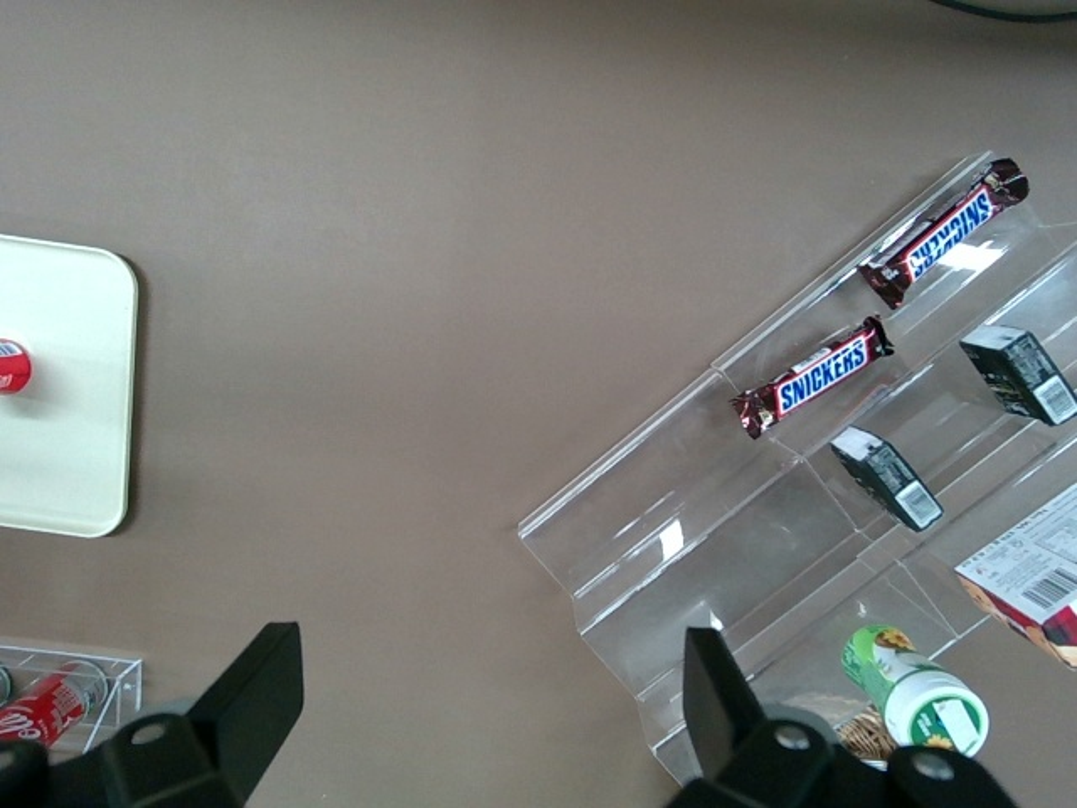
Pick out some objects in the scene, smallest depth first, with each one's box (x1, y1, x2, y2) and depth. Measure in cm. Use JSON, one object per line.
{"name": "small black box", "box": [831, 428, 942, 532], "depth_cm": 46.7}
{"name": "chocolate bar", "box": [732, 316, 894, 438], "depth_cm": 52.9}
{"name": "clear plastic organizer", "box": [520, 153, 1077, 781], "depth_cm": 61.5}

